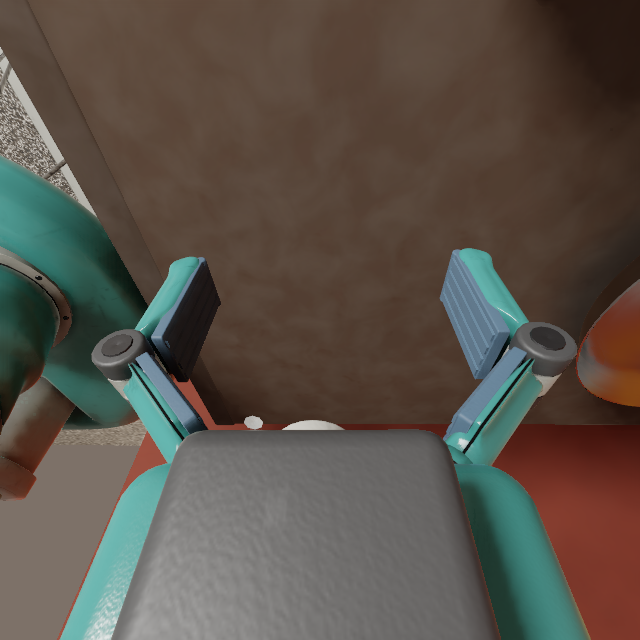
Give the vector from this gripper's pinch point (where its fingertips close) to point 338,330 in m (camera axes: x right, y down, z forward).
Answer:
(0.021, 0.032, 0.288)

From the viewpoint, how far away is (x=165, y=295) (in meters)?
0.111

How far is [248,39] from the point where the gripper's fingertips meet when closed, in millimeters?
202

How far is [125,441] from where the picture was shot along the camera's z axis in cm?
249.7

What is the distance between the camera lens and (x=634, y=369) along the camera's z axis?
42.7cm

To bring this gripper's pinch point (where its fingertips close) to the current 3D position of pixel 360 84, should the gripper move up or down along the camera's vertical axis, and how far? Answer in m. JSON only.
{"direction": "up", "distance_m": 0.155}

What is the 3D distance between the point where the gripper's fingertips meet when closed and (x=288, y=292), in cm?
24.8

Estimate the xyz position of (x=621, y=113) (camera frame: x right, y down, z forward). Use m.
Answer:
(0.230, -0.157, 0.246)

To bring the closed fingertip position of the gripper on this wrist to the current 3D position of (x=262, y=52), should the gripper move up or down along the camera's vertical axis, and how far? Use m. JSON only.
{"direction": "up", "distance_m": 0.170}

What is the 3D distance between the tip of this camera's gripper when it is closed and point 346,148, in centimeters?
18.3

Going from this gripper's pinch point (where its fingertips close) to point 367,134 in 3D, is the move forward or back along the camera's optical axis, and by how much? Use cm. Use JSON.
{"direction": "forward", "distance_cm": 12.5}

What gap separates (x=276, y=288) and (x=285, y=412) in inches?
11.20

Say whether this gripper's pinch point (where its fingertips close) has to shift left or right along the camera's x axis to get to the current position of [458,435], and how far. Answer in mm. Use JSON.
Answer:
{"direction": "right", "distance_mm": 30}

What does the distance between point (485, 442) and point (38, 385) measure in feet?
2.042

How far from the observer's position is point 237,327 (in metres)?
0.424

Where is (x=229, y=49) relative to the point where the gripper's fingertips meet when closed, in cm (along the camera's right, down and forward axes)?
(-6.7, -17.1, 9.1)

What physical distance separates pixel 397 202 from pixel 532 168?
0.114m

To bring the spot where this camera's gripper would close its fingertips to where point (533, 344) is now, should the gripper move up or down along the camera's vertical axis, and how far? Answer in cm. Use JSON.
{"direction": "down", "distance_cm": 2.5}

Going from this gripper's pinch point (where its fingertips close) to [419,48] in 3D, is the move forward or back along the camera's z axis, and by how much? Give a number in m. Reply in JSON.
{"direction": "forward", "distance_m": 0.087}

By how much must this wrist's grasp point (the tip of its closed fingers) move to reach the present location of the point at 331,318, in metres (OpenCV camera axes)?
(0.011, 0.016, 0.273)
